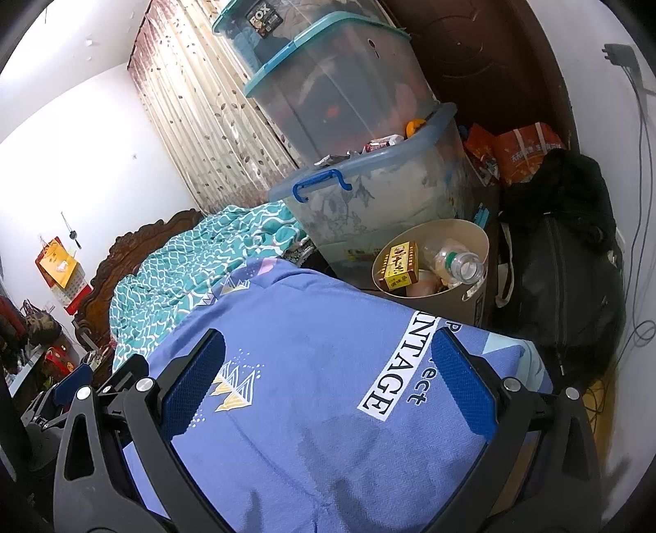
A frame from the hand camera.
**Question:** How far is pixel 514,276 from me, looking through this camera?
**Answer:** ~51.5 cm

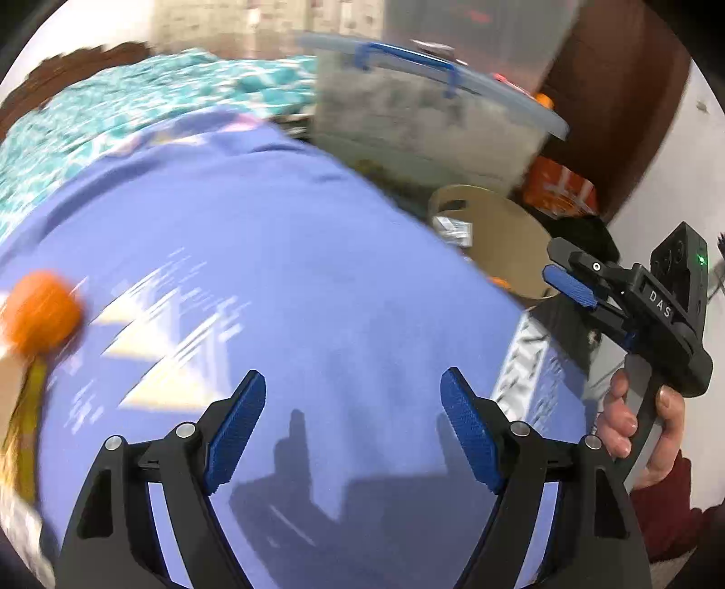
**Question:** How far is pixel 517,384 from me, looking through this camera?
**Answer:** ~18.4 cm

